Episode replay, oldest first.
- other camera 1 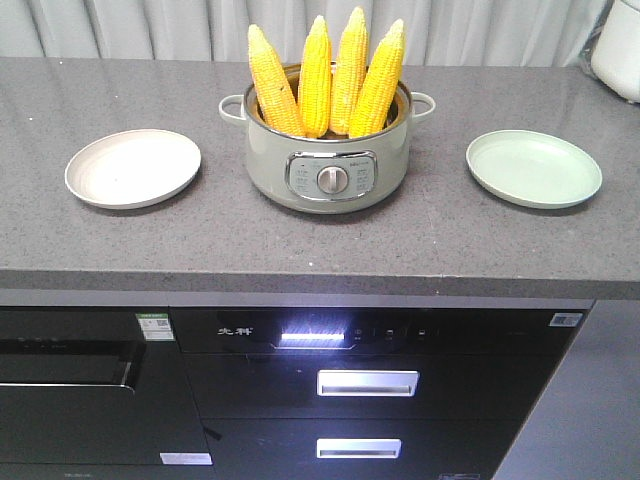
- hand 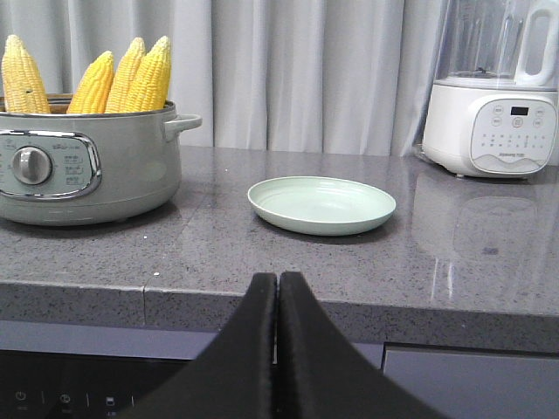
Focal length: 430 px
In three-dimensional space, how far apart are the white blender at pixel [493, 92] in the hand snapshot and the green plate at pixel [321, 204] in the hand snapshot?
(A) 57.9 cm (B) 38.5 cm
(B)
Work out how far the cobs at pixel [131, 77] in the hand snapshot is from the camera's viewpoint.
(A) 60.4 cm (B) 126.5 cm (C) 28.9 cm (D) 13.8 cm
(A)
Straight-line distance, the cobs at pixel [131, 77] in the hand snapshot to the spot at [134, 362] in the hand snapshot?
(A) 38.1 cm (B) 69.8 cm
(A)
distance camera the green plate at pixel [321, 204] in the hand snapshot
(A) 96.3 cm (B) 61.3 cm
(B)
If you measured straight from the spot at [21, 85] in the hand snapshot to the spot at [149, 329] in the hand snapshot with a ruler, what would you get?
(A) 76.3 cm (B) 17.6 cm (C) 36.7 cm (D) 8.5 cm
(C)
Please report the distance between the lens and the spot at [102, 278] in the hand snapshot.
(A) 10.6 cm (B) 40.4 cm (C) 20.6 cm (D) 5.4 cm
(B)
